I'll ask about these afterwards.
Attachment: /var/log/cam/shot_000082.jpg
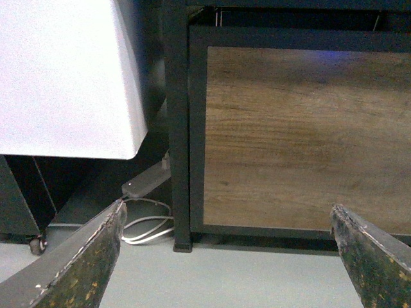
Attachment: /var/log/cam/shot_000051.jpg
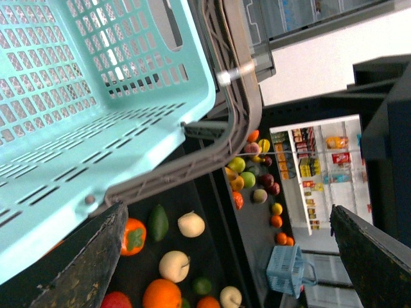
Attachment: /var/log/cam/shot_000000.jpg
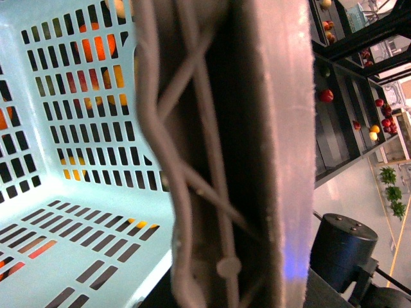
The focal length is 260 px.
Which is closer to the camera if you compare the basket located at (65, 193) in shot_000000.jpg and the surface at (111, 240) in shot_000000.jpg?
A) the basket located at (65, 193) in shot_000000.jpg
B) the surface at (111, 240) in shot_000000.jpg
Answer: B)
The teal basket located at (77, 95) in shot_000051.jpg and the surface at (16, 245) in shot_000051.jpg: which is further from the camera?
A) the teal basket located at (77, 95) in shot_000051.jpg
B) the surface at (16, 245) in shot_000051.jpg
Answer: A)
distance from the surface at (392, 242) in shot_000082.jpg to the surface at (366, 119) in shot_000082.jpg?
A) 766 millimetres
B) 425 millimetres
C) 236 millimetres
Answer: B)
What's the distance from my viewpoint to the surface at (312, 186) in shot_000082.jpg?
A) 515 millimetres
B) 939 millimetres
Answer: A)
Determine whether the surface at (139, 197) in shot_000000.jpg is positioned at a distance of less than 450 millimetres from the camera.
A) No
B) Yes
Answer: B)
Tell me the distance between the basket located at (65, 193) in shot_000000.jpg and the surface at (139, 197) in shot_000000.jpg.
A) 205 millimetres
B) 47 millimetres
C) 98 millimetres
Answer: C)
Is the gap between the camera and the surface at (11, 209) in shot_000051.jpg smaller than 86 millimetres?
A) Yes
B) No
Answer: B)
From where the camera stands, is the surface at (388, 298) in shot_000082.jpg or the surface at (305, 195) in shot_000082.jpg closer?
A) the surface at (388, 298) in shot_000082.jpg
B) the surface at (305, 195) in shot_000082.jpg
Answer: A)
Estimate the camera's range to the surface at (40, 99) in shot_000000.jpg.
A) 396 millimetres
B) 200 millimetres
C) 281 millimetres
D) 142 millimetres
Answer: C)
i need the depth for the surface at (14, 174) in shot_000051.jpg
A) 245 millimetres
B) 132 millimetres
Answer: A)
